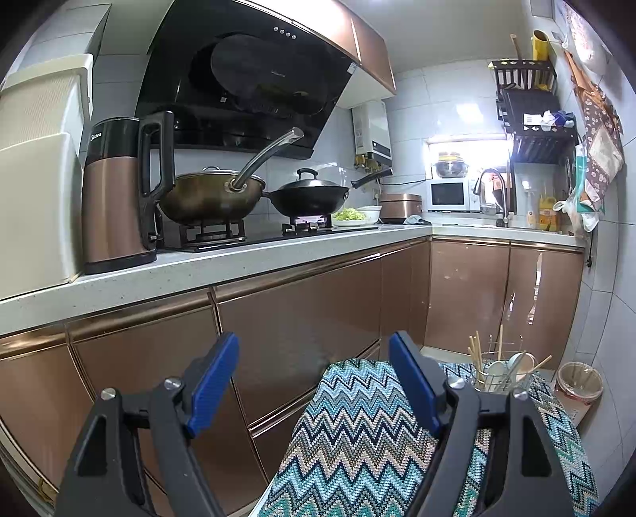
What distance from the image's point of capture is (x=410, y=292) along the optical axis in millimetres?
1046

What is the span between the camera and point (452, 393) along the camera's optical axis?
2.77 inches

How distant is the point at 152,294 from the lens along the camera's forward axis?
29.8 cm

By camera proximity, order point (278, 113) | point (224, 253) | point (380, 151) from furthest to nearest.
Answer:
point (380, 151) > point (278, 113) > point (224, 253)

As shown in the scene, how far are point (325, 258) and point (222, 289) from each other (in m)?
0.270

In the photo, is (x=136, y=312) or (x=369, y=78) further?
(x=369, y=78)

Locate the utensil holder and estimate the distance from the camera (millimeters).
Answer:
(502,372), 316 millimeters

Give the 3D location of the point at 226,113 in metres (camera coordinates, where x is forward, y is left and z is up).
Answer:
(0.751, 0.338, 0.589)

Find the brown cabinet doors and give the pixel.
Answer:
(294, 326)

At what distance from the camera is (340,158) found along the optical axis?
1499 millimetres

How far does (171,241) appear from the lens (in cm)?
76.8

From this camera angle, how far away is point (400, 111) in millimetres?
1646

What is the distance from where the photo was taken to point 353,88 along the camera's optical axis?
1152mm

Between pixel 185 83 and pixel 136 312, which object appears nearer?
pixel 136 312

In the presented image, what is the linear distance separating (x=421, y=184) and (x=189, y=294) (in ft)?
5.984

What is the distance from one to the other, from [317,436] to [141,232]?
1.568ft

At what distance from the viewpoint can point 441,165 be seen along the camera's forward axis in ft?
4.958

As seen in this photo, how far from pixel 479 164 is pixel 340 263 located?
5.096 ft

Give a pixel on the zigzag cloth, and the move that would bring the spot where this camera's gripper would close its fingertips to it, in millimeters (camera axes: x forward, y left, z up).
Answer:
(370, 433), offset (250, -106, -283)

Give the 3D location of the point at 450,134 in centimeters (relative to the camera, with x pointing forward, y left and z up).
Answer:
(144.3, -103.7, 101.2)
